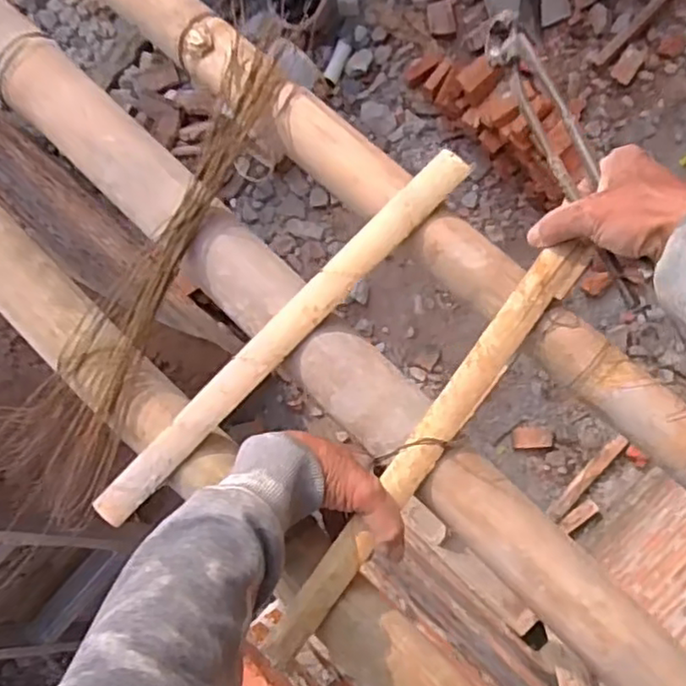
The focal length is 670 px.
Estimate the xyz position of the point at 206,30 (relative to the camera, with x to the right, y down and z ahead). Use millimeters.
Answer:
(-112, -258, 605)

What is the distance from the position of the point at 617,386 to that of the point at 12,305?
0.505 m

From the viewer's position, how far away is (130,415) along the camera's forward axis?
55.5 cm

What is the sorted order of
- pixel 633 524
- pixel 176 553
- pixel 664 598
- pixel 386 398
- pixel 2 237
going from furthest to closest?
pixel 633 524 → pixel 664 598 → pixel 2 237 → pixel 386 398 → pixel 176 553

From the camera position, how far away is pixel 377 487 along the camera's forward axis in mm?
486

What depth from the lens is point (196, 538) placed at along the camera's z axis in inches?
15.51

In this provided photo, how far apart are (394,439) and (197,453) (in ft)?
0.531

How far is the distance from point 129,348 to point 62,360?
5.8 cm

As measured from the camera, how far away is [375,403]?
0.527m

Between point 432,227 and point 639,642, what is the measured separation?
35.8 cm

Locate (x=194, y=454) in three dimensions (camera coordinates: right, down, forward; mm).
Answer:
(-120, 92, 545)

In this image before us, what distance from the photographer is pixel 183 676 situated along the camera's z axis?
0.327m

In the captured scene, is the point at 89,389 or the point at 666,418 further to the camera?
the point at 89,389

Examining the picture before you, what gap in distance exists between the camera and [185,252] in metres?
0.567

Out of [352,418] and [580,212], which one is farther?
[352,418]

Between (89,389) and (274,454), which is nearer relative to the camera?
(274,454)

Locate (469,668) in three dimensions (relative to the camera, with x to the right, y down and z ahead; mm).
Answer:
(262, 675, 1302)

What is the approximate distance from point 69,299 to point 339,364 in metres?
0.235

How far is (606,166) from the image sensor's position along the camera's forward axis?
1.659ft

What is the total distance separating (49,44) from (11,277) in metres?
0.213

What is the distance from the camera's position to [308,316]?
1.760ft

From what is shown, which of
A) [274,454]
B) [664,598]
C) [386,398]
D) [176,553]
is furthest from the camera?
[664,598]

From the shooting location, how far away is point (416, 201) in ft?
1.779
